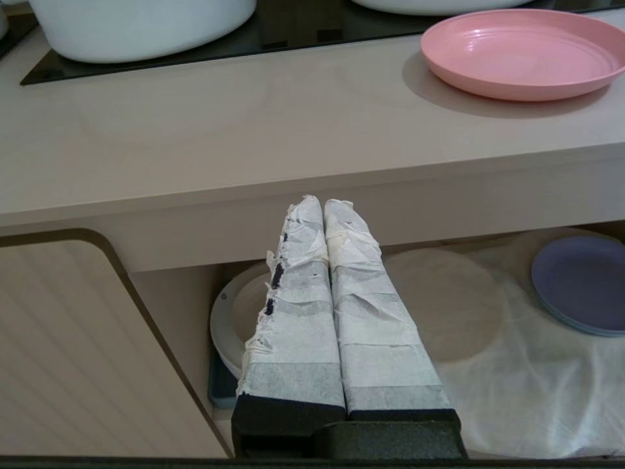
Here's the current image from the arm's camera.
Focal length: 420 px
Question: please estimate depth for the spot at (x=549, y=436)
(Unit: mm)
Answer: 727 millimetres

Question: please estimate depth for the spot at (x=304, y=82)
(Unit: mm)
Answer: 477 millimetres

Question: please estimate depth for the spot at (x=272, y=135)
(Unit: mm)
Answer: 401 millimetres

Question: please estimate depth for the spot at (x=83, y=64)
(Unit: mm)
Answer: 564 millimetres

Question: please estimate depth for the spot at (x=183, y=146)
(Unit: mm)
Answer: 399 millimetres

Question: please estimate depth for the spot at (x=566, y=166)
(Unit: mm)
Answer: 369 millimetres

